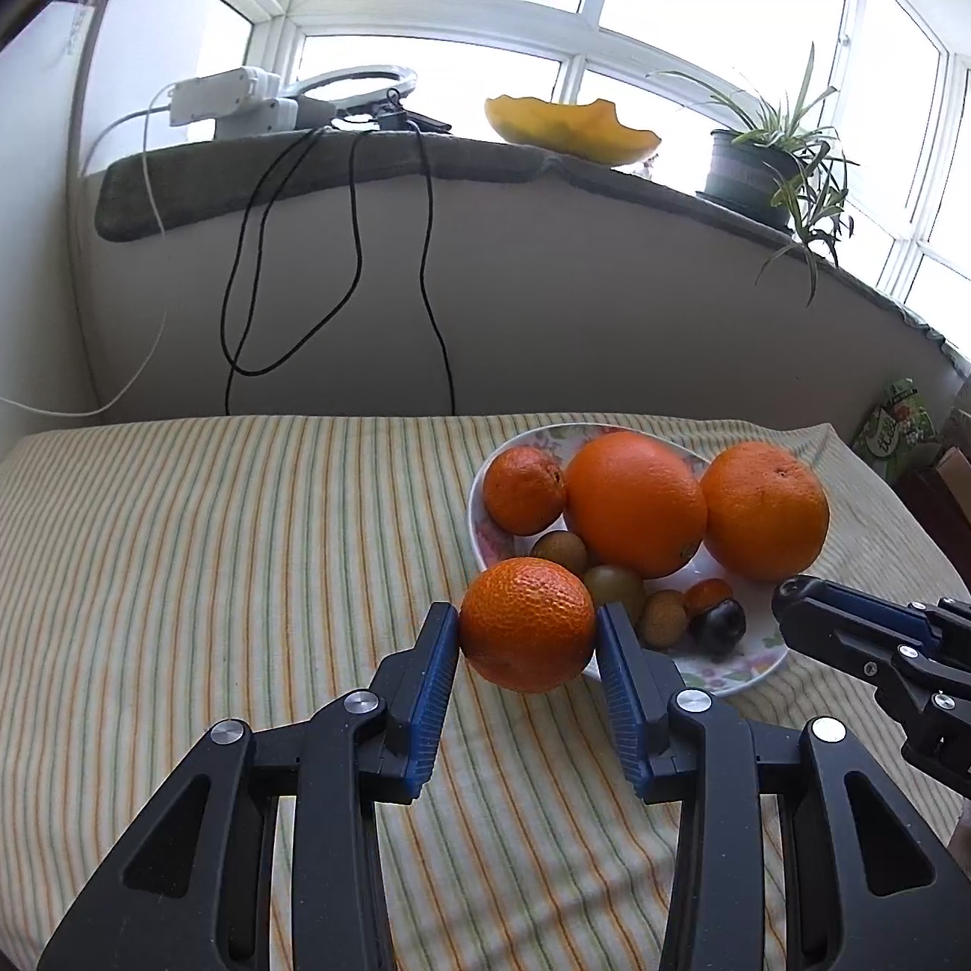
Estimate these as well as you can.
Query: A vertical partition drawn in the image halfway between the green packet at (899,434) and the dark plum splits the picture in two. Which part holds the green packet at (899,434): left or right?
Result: right
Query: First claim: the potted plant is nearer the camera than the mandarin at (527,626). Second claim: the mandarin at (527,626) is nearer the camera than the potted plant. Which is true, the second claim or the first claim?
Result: the second claim
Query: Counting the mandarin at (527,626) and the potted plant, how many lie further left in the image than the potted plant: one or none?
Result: one
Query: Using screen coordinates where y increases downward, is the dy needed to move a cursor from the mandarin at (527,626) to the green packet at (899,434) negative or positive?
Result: negative
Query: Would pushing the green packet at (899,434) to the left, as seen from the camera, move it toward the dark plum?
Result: yes
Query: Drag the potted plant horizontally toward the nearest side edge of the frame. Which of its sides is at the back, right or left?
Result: left
